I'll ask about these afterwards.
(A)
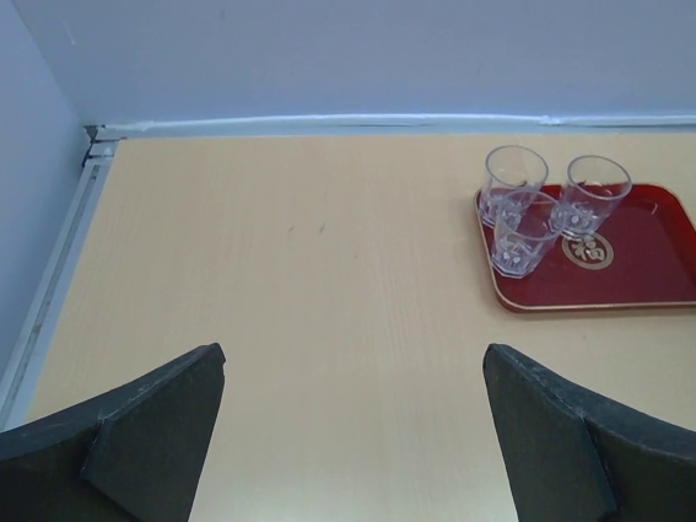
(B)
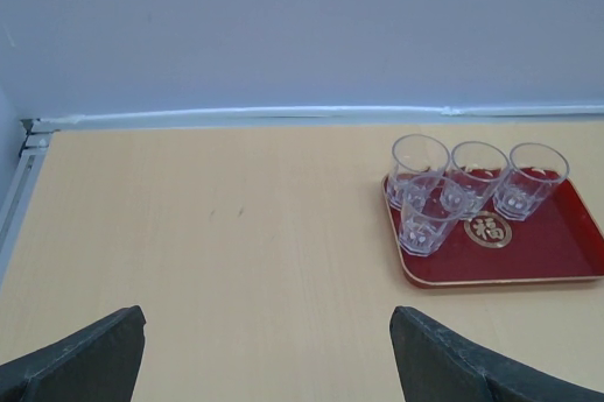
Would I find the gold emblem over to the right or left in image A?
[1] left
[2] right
2
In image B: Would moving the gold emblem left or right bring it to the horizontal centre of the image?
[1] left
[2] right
1
